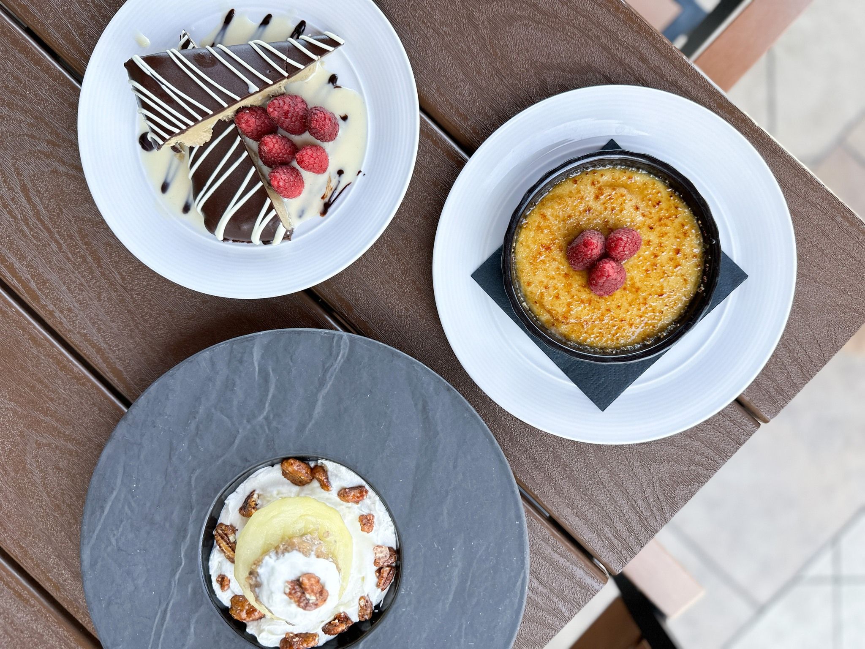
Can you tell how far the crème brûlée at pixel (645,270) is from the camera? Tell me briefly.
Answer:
Approximately 51.3 centimetres.
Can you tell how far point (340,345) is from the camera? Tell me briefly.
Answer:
Approximately 51.7 centimetres.
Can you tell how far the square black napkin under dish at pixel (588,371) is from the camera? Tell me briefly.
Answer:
Approximately 52.5 centimetres.
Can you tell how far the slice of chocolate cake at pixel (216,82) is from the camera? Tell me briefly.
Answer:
Approximately 51.8 centimetres.
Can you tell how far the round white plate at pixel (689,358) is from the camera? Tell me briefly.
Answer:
Approximately 52.7 centimetres.
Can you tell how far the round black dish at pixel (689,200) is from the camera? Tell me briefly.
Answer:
Approximately 50.3 centimetres.
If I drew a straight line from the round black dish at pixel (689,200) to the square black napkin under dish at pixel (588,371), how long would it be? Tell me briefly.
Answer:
Somewhere around 12.4 centimetres.
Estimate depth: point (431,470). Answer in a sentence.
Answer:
That's 52.4 centimetres.
